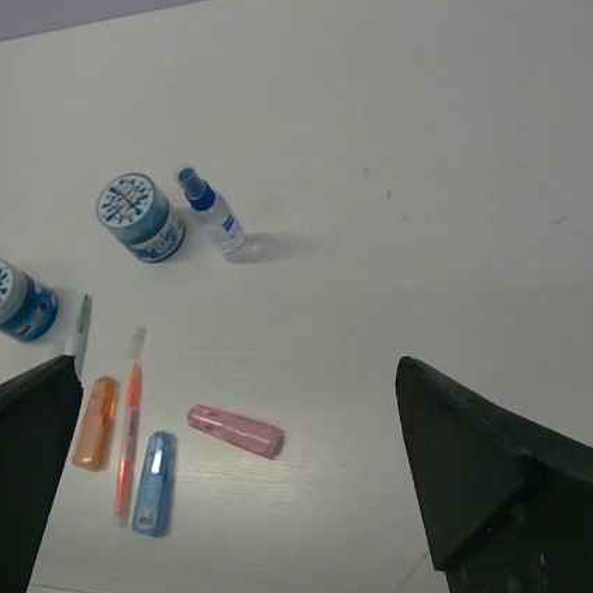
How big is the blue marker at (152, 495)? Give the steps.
Actual span ≈ 8.4 cm
Endpoints: (149, 535), (159, 432)
Span in pixels = √((159 - 149)² + (535 - 432)²) = 103 px
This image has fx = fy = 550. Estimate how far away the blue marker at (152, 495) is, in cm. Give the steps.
Depth = focal length · actual span / span in pixels = 550 · 8.4 / 103 = 44.9 cm
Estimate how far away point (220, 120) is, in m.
0.623
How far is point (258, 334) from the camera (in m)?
0.506
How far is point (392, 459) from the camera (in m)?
0.432
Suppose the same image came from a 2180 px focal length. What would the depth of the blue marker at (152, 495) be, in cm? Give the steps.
Depth = focal length · actual span / span in pixels = 2180 · 8.4 / 103 = 177.8 cm
